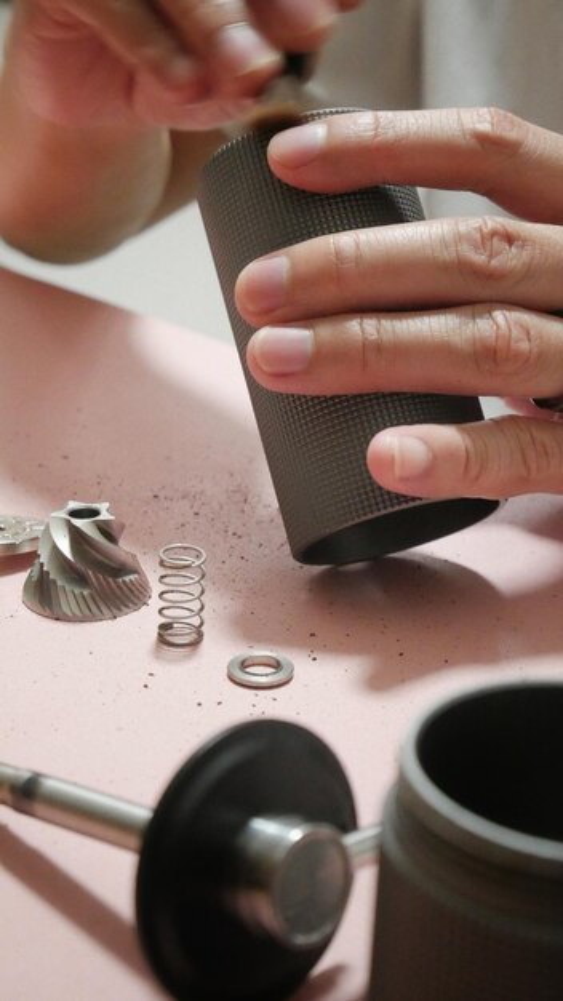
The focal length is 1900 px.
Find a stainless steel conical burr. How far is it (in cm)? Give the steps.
Location: (85, 568)
Edge pixels: (66, 506), (99, 618)
Apparent size = √((99 − 66)² + (618 − 506)²) = 117 px
Physical size ≈ 2.7 cm
Distance from the camera = focal length × physical size / apparent size = 1900 × 2.7 / 117 = 43.8 cm
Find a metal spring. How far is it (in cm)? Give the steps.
Location: (181, 595)
Edge pixels: (179, 646), (183, 542)
Apparent size = √((183 − 179)² + (646 − 542)²) = 104 px
Physical size ≈ 2.4 cm
Distance from the camera = focal length × physical size / apparent size = 1900 × 2.4 / 104 = 43.8 cm
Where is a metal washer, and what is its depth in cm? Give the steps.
Location: (261, 661)
Edge pixels: (227, 669), (293, 669)
Apparent size = 293 − 227 = 66 px
Physical size ≈ 1.4 cm
Distance from the camera = focal length × physical size / apparent size = 1900 × 1.4 / 66 = 40.3 cm
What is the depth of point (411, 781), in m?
0.288
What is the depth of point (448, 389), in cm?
43.2
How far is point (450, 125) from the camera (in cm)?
44.5
